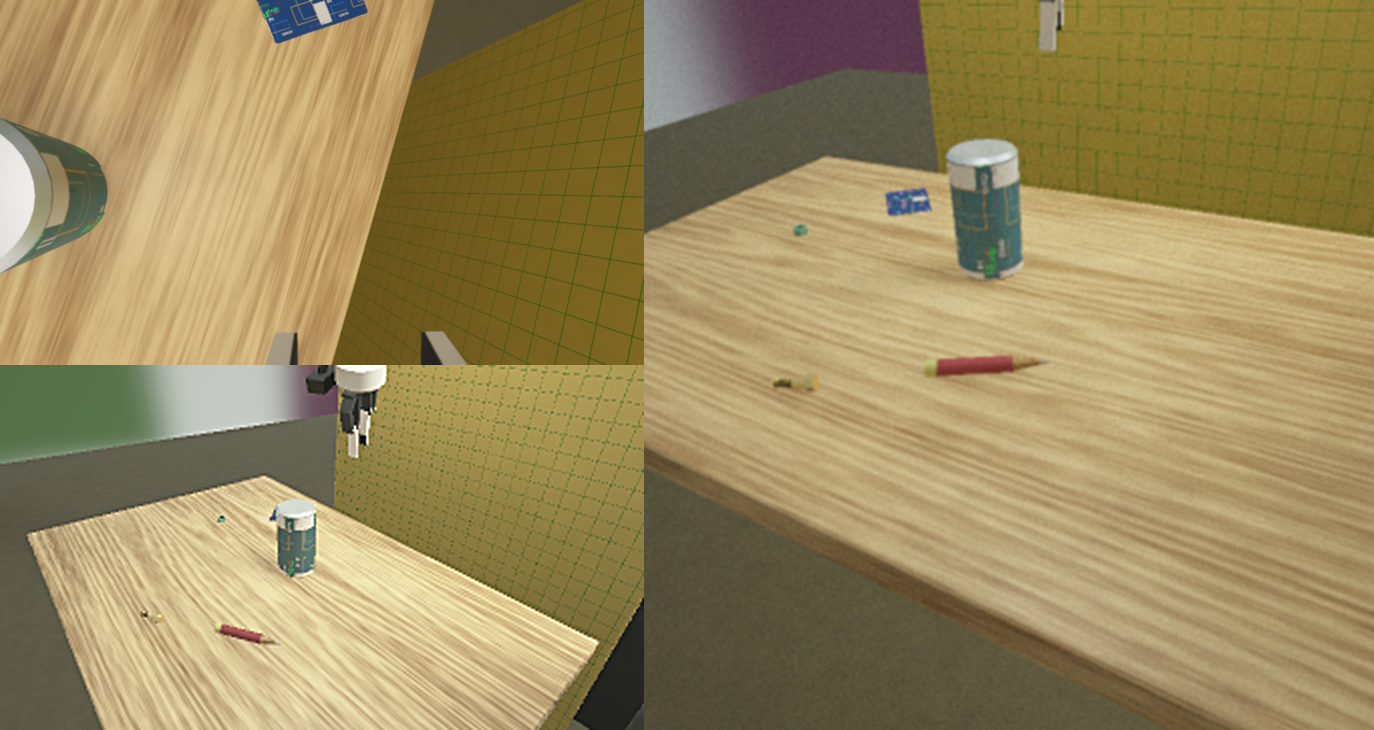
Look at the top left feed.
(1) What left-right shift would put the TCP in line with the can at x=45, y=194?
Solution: 11 cm left.
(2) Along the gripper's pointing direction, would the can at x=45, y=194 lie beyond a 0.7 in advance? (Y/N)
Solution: Y.
